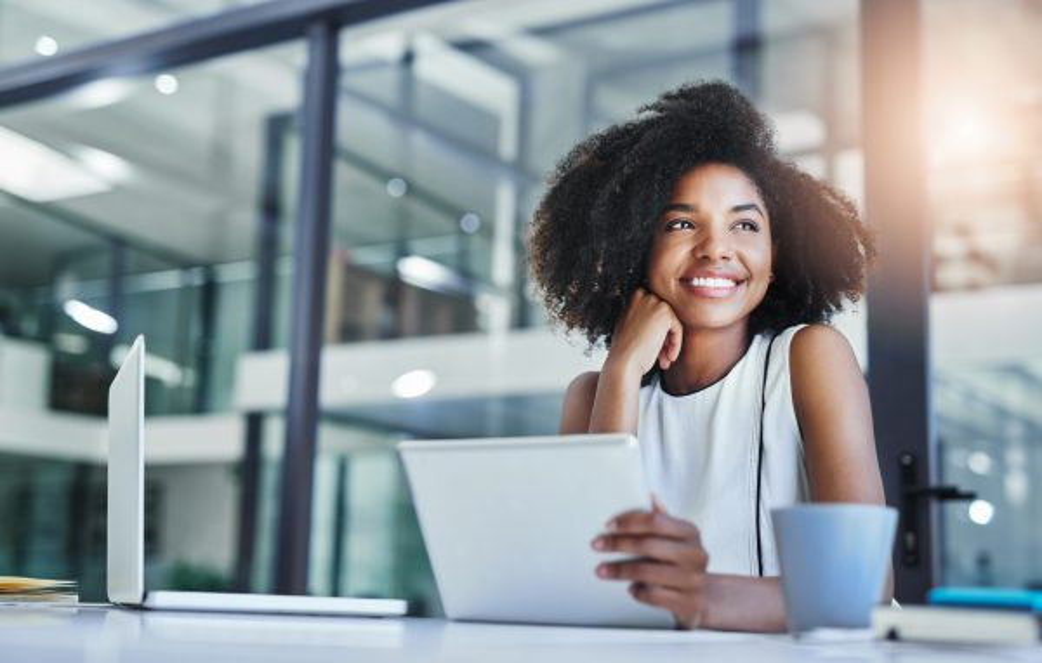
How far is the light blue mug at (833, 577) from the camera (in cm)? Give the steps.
Endpoints: (835, 504), (836, 633)
Actual size ≈ 10.4 cm
Apparent size = √((836 - 835)² + (633 - 504)²) = 129 px
Focal length ≈ 1280 px
Distance from the camera = focal length · actual size / apparent size = 1280 · 10.4 / 129 = 103.2 cm
